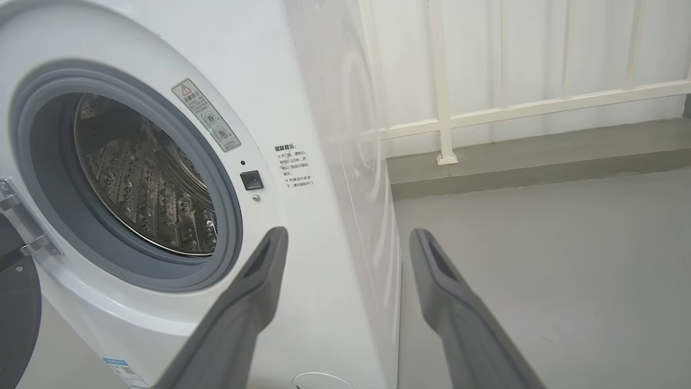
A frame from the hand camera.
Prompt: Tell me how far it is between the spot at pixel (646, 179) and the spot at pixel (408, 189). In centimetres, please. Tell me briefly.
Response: It's about 70.9 cm.

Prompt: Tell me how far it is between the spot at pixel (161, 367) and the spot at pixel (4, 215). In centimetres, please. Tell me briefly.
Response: It's about 35.7 cm.

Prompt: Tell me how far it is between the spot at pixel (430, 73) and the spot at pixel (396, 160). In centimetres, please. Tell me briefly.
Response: It's about 34.3 cm.

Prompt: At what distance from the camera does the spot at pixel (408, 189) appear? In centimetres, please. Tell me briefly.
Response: I'd say 109.3 cm.

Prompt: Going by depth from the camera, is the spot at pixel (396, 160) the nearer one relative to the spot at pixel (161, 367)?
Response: no

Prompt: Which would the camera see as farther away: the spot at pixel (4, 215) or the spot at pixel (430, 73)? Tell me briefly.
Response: Looks like the spot at pixel (430, 73).

